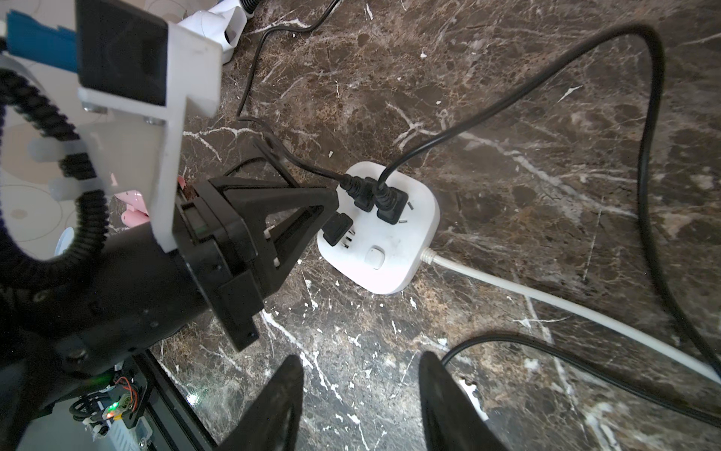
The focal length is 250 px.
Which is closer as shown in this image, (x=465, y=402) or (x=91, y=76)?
(x=465, y=402)

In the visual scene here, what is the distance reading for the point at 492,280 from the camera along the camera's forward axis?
198 mm

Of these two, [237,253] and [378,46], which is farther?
[378,46]

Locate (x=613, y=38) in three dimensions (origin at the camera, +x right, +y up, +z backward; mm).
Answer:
(197, 134, -195)

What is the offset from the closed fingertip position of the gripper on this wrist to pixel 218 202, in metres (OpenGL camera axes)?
(-0.075, 0.062, -0.038)

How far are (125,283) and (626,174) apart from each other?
0.31 meters

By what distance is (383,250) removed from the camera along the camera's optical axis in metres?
0.21

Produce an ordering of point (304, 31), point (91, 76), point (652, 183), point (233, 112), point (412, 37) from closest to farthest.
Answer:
1. point (91, 76)
2. point (652, 183)
3. point (412, 37)
4. point (304, 31)
5. point (233, 112)

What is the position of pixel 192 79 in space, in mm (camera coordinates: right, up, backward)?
(-72, 58, -109)

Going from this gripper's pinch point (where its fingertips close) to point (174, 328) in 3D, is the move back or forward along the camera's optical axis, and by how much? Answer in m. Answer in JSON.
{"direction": "forward", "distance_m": 0.038}

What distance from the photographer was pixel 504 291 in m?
0.20

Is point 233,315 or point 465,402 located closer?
point 465,402

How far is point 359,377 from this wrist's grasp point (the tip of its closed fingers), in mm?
161

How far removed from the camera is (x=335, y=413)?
0.24 metres

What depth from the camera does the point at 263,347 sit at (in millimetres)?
288

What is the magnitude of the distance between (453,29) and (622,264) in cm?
24.1

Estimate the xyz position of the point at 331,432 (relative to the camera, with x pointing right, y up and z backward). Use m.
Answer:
(-0.026, -0.181, -0.236)

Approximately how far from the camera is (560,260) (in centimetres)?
18.5

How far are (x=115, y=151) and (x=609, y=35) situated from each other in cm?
33.1

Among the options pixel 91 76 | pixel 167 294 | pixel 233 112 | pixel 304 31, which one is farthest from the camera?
pixel 233 112

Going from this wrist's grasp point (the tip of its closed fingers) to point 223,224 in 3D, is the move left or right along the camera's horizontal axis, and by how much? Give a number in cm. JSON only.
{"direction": "left", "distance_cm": 6.3}

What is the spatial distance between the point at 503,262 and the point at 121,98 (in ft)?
0.79

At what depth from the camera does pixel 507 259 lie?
0.20 metres

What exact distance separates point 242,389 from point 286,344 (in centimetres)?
7.9

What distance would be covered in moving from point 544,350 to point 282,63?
42.4 centimetres

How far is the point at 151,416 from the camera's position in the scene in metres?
0.35

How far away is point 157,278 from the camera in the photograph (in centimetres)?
12.0
